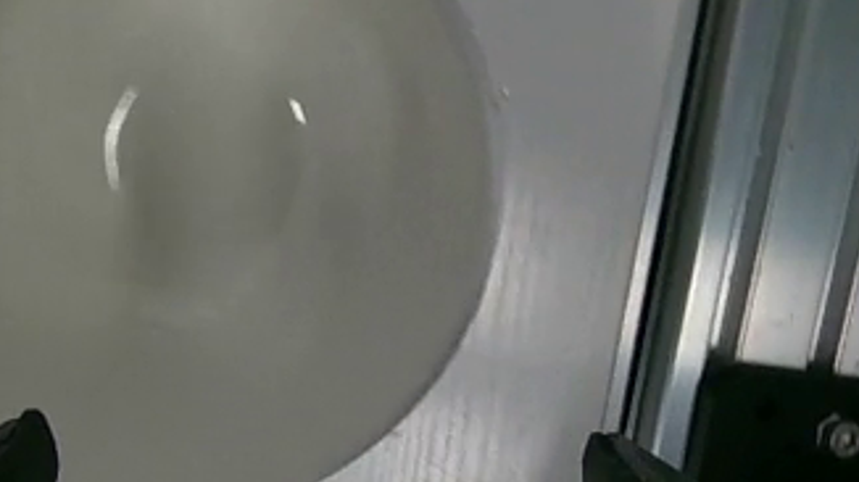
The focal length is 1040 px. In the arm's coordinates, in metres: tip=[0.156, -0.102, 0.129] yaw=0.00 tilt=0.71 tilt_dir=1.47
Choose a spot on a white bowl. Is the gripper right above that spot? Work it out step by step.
White bowl: pixel (154, 180)
Spot straight below the gripper: (305, 363)
Error right in the image ~ -0.033 m
Error up in the image ~ 0.036 m
Image right, in the arm's axes = (cos(yaw), sin(yaw)) = (cos(0.00), sin(0.00)) = (1.000, 0.000)
Image up, in the arm's axes = (-sin(yaw), cos(yaw)) = (0.000, 1.000)
Move = error right * image right + error up * image up = -0.033 * (1.000, 0.000) + 0.036 * (0.000, 1.000) = (-0.033, 0.036) m
Goal = tip + move = (0.156, -0.102) + (-0.033, 0.036) = (0.123, -0.066) m
Length of the move = sqrt((-0.033)**2 + 0.036**2) = 0.049 m
Lined up (within 0.02 m)? 0.049 >= 0.02, so no
